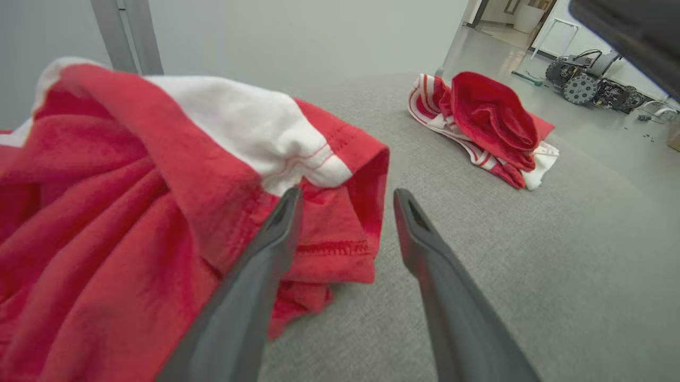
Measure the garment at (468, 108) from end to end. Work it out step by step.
Actual span ≈ 18.5 cm
Edges: (423, 74), (548, 169)
Span in pixels = √((548 - 423)² + (169 - 74)²) = 157 px
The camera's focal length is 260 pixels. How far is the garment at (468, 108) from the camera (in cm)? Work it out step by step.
Distance = focal length × actual span / span in pixels = 260 × 18.5 / 157 = 30.6 cm
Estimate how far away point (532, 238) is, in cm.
21.7
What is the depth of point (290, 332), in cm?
12.8
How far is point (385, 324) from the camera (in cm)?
14.0
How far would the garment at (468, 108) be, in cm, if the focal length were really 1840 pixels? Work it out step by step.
Distance = focal length × actual span / span in pixels = 1840 × 18.5 / 157 = 216.8 cm
